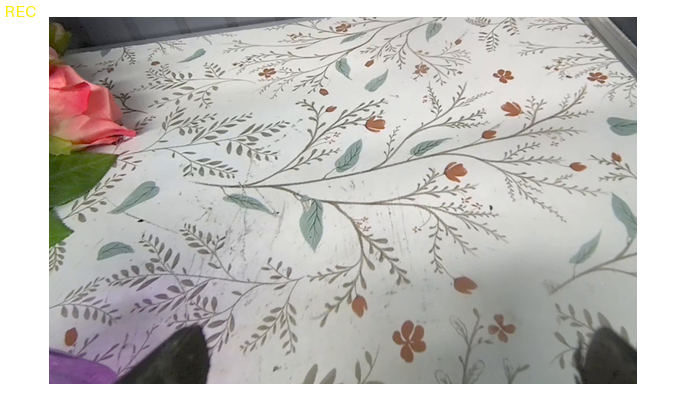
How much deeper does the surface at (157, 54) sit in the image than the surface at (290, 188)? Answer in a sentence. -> Along the optical axis, the surface at (157, 54) lies beyond the surface at (290, 188) by 13.5 centimeters.
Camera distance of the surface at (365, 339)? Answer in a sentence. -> The surface at (365, 339) has a depth from the camera of 20.9 centimeters.
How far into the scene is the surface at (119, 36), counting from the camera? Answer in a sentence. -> The camera is separated from the surface at (119, 36) by 47.4 centimeters.
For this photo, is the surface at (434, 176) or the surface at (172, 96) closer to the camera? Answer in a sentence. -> Between the surface at (434, 176) and the surface at (172, 96), the lens is nearest to the surface at (434, 176).
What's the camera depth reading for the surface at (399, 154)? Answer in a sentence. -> The surface at (399, 154) is at a depth of 27.4 centimeters.
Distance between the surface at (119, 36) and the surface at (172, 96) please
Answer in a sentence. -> A straight line from the surface at (119, 36) to the surface at (172, 96) would be 18.4 centimeters long.
